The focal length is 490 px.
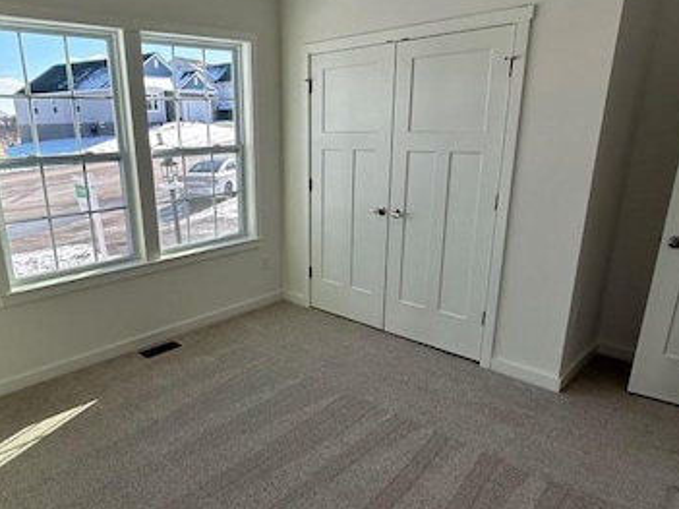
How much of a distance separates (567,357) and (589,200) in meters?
0.90

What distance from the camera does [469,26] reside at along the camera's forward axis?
2.87 m

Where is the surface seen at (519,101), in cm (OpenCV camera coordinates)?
(92, -79, 278)

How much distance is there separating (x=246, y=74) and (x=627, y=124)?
2408mm

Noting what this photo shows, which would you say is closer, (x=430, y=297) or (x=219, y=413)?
(x=219, y=413)

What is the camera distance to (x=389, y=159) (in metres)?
3.35

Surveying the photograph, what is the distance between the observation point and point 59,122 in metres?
2.66

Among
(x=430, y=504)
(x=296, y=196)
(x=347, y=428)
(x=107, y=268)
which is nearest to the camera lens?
(x=430, y=504)

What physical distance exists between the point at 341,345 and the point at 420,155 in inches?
53.6

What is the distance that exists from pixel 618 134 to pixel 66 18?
3.00 meters

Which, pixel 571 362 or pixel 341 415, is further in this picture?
pixel 571 362

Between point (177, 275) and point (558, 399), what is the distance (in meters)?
2.51

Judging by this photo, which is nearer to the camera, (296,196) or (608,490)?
(608,490)

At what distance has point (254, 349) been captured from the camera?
10.7ft

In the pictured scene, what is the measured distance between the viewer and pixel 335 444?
2.31 metres

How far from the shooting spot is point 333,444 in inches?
90.9

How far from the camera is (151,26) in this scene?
2.91m

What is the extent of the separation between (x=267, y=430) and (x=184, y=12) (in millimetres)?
2609

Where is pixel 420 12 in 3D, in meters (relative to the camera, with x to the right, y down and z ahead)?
(0.44, -1.41, 3.04)

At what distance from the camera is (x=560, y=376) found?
114 inches

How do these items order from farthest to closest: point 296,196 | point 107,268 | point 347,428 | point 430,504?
point 296,196 → point 107,268 → point 347,428 → point 430,504

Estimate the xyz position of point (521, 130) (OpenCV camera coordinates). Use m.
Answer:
(0.94, -0.65, 2.81)

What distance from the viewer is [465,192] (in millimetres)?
3074
